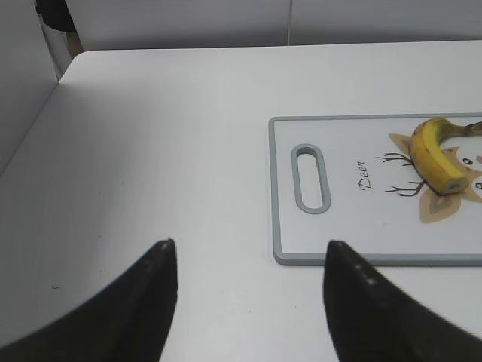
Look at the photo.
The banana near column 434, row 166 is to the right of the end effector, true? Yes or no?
Yes

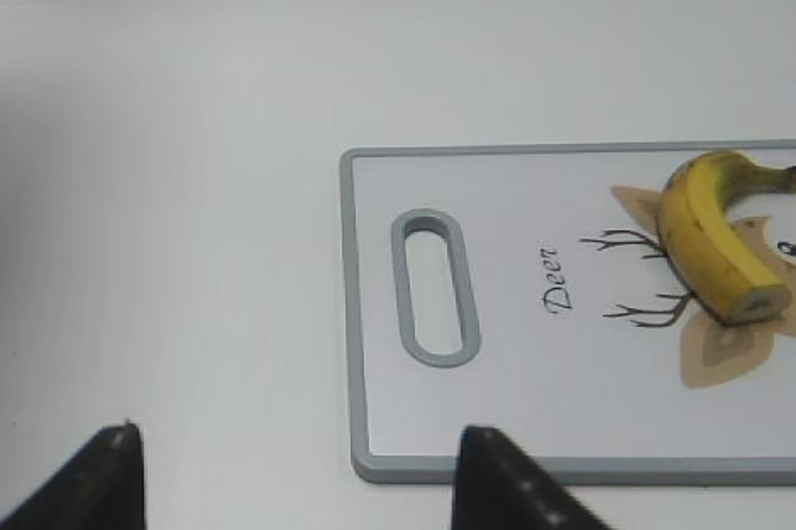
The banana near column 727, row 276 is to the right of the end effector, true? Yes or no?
Yes

